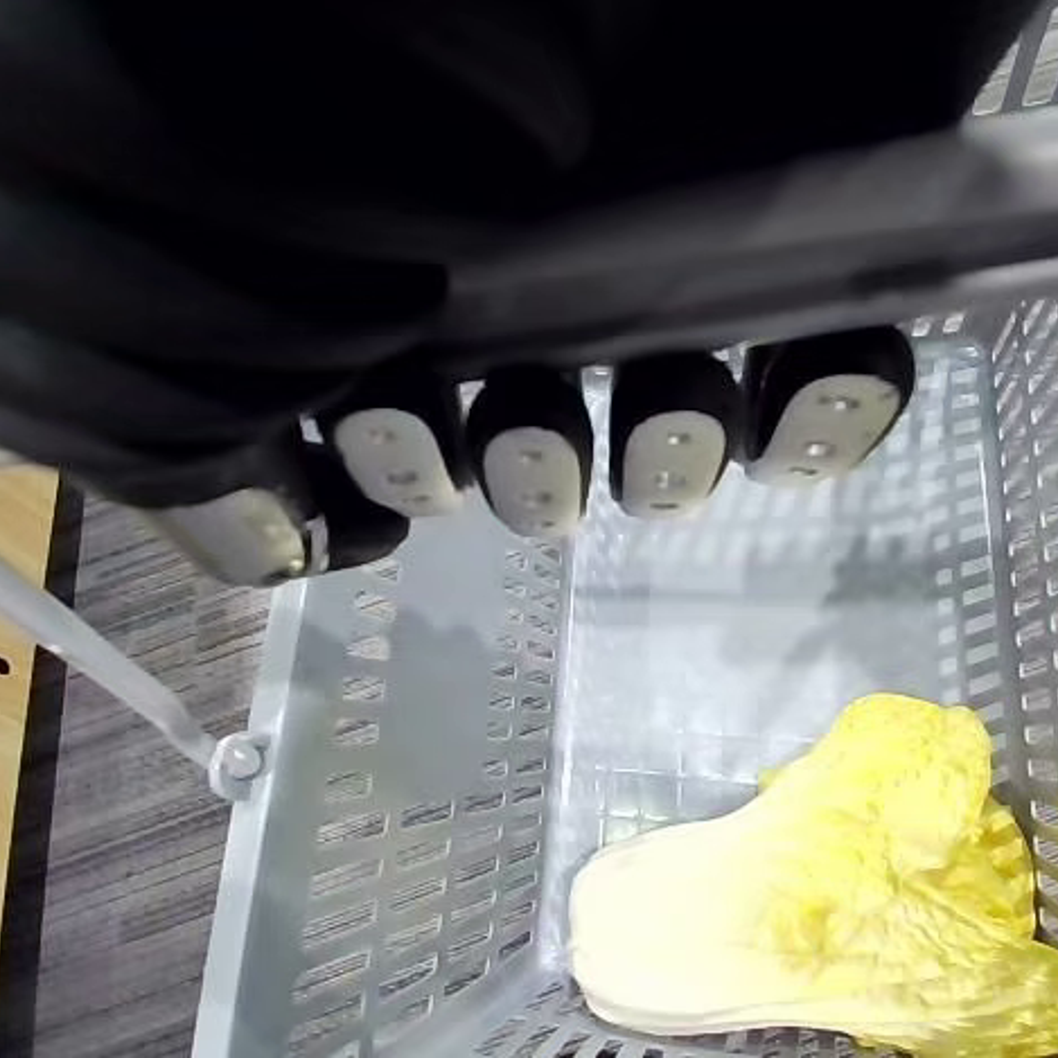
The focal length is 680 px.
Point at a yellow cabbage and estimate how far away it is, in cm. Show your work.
Location: (813, 921)
Edge pixels: (578, 875), (1034, 875)
Size in the image = 1034 - 578 = 456 px
Real size: about 17.1 cm
Distance = focal length * real size / size in the image = 680 * 17.1 / 456 = 25.5 cm
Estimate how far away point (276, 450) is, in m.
0.074
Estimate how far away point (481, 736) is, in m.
0.272
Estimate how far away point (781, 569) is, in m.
0.331
